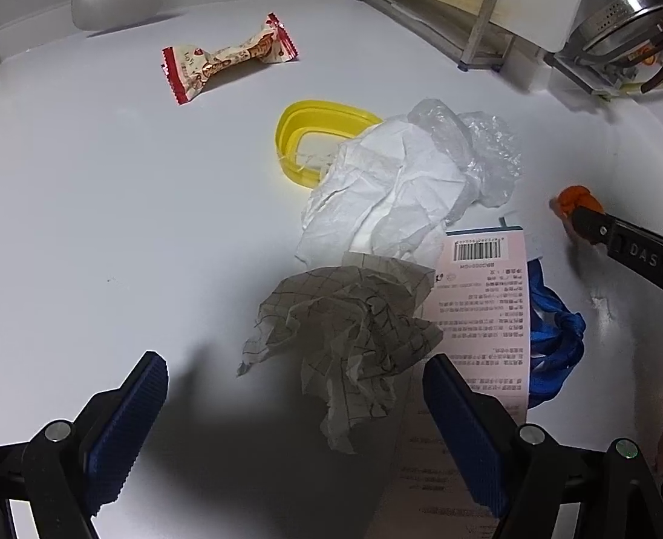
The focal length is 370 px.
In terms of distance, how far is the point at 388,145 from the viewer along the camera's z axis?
0.633 feet

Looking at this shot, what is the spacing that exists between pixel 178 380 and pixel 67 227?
0.11 m

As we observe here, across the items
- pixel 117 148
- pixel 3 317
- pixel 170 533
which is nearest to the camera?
pixel 170 533

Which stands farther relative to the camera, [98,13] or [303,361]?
[98,13]

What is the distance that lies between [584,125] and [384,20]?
0.29 m

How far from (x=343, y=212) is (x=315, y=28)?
0.29 m

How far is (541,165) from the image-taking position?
287 millimetres

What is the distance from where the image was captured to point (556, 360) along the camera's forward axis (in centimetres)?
15.9

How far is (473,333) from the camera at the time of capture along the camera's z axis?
0.16 metres

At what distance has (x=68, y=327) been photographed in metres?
0.14

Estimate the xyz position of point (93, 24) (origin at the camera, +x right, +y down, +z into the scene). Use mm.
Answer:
(-238, -253, 259)

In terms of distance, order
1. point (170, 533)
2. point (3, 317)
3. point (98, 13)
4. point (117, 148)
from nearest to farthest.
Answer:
point (170, 533) → point (3, 317) → point (117, 148) → point (98, 13)

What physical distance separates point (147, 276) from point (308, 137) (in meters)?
0.14

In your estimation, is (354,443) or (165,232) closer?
(354,443)

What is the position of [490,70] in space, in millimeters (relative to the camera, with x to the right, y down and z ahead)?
(203, -241, 381)

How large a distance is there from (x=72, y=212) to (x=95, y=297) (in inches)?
2.38

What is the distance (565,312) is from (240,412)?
17.6 cm

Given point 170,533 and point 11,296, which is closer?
point 170,533

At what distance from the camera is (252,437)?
0.447 feet

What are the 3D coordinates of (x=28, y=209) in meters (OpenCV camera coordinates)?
(-0.178, -0.034, 0.163)

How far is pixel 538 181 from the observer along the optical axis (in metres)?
0.27

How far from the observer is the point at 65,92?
223mm

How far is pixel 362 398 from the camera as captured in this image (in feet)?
0.38
